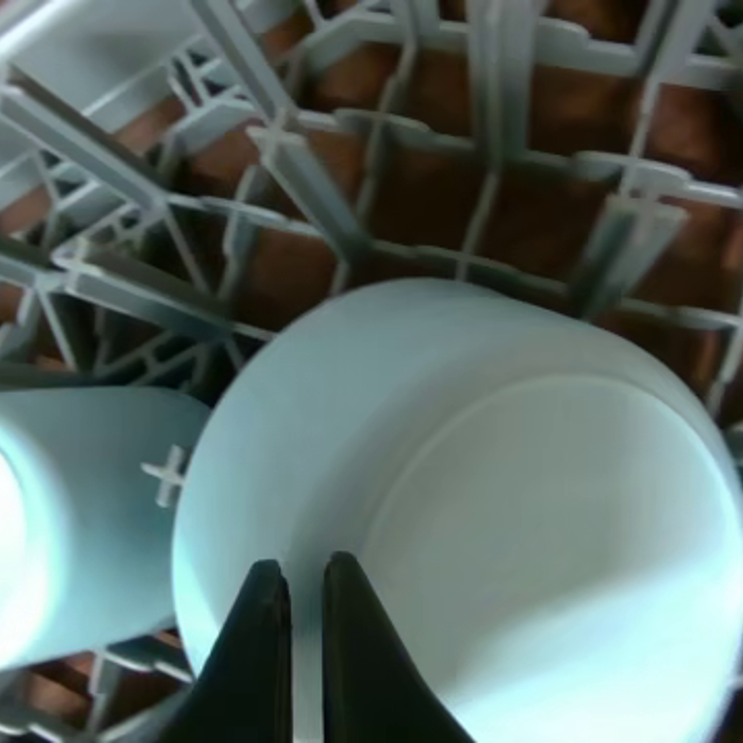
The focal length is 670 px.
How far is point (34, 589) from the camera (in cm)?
12.8
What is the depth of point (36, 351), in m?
0.25
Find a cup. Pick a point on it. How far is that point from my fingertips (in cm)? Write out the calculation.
Where the fingertips would meet: at (316, 614), depth ≈ 9.5 cm
Cup: at (5, 539), depth ≈ 12.9 cm
Forward = object depth − fingertip depth = 12.9 − 9.5 = 3.4 cm
Right of the fingertips ≈ -6.0 cm
Down from the fingertips ≈ -0.2 cm
Straight-line distance = √(forward² + right² + down²) = √(3.4² + (-6.0)² + (-0.2)²) = 6.9 cm
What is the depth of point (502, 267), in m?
0.20
